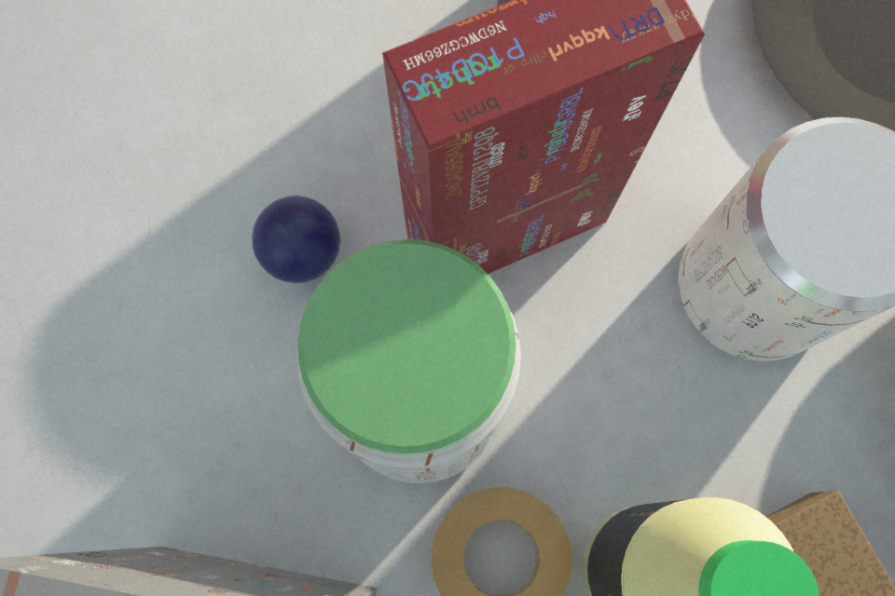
> Depth estimate for the can @ x=797, y=243, please.
32.8 cm
> Is the surface at x=495, y=225 in excess of 70 cm from the lens? Answer yes or no.
no
> What's the distance to the box @ x=530, y=118 from the camera position?
27.8 cm
